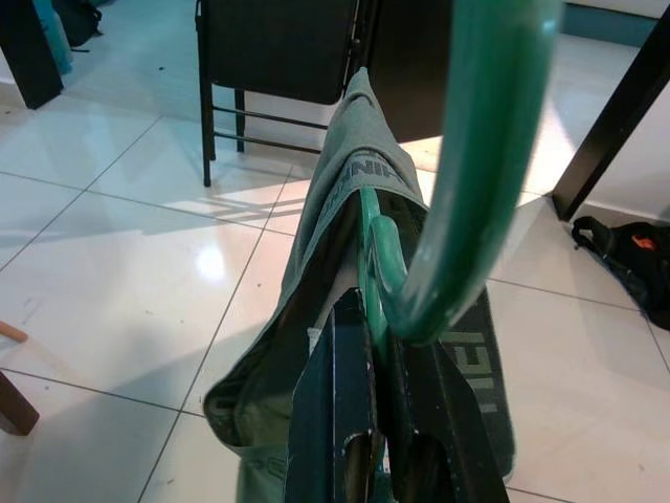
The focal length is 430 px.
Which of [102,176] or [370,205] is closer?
[370,205]

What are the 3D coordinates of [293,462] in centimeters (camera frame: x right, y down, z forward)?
(-0.6, 3.4, 6.8)

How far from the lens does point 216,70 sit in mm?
1040

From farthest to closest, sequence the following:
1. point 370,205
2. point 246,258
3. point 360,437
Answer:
point 246,258 → point 370,205 → point 360,437

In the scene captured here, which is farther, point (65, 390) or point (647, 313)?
point (647, 313)

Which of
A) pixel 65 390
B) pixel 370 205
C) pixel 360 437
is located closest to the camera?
pixel 360 437

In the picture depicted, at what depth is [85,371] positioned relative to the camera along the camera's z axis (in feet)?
2.736

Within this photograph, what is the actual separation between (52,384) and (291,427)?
937 millimetres

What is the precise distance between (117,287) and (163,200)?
1.019ft

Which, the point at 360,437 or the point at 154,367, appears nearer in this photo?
the point at 360,437

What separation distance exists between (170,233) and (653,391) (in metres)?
1.201

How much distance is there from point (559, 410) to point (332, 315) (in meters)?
0.994

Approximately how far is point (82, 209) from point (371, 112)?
1.143 metres

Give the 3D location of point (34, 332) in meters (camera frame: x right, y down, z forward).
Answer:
(-0.614, 0.174, 0.872)

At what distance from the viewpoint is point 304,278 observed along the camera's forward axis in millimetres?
138

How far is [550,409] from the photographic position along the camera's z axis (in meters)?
0.892

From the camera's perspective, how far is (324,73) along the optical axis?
1.025m

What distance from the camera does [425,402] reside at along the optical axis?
0.067 m

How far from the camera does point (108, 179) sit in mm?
1214

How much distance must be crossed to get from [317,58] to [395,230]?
1013mm

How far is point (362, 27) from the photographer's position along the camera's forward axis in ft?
3.281

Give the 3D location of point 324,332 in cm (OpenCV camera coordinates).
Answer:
(-0.2, 1.6, 8.2)

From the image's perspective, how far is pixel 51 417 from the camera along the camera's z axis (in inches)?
30.57
